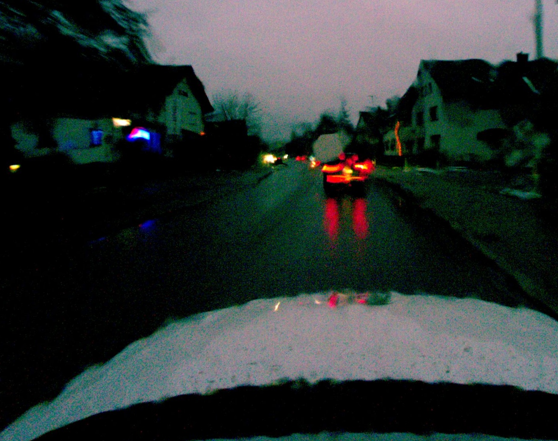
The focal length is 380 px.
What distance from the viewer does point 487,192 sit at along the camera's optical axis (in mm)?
11469

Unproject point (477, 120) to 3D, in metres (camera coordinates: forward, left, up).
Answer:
(31.44, -18.43, 8.93)

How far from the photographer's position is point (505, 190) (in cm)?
1172

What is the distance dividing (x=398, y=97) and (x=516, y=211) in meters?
47.1

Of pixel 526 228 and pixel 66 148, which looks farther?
pixel 66 148

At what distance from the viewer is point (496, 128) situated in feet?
103

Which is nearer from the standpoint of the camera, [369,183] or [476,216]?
[476,216]

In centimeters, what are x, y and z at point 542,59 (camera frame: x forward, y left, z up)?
(729, -608, 361)

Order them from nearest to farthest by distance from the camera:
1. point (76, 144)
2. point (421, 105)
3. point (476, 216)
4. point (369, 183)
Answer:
point (476, 216) < point (369, 183) < point (76, 144) < point (421, 105)

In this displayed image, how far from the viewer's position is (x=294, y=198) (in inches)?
537

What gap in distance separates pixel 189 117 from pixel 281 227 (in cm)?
3748

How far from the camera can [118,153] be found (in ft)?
96.2

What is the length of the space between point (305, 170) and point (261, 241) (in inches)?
1275

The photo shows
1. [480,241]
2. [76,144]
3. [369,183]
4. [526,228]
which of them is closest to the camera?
[480,241]

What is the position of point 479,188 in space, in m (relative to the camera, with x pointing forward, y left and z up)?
(12.76, -7.33, 1.04)

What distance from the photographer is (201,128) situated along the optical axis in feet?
152

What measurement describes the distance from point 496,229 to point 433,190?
6.57 metres

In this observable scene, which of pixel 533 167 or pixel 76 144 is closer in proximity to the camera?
pixel 533 167

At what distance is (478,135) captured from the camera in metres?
31.7

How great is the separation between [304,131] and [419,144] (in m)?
13.6

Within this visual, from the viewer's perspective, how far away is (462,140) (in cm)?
3181

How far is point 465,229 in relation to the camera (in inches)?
264

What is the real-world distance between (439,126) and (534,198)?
26826 millimetres
